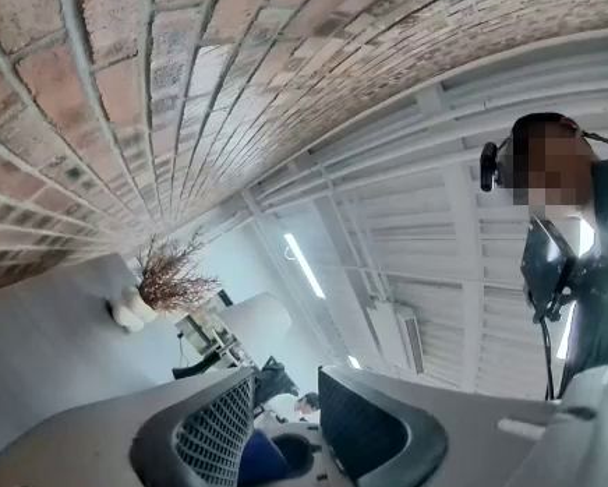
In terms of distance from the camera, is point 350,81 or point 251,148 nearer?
point 350,81

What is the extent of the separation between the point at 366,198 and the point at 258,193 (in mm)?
1902

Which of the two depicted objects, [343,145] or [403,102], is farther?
[343,145]

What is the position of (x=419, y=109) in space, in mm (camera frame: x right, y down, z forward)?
(979, -1129, 1536)

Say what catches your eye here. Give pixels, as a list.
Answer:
- cloth (261, 463)

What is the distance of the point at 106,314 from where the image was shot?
1.073 ft

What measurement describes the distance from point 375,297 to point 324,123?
2.508 meters

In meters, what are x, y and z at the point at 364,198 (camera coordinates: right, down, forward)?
(0.721, -0.531, 2.470)

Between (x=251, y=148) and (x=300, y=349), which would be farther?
(x=300, y=349)

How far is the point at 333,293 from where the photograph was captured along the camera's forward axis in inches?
151.01

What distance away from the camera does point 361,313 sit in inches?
127.27

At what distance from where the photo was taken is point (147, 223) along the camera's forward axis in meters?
1.093

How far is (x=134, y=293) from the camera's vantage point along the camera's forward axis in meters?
0.380

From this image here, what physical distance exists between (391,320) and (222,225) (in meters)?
3.183

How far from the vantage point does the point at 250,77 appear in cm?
32.6

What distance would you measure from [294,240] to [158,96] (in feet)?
9.495

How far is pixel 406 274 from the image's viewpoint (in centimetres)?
246.7

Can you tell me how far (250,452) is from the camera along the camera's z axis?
13.8 centimetres
